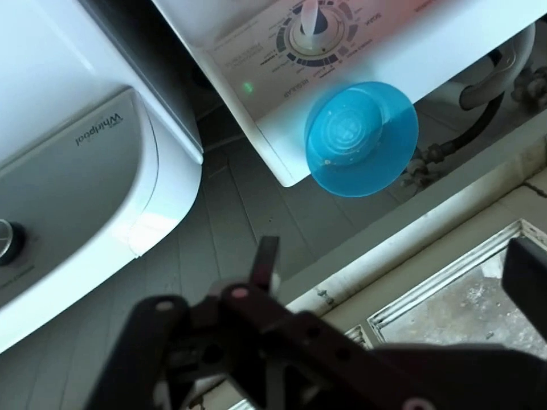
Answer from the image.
Side to side, the width of the blue cup is about 12 centimeters.
The estimated depth of the blue cup from the camera is 45 centimeters.
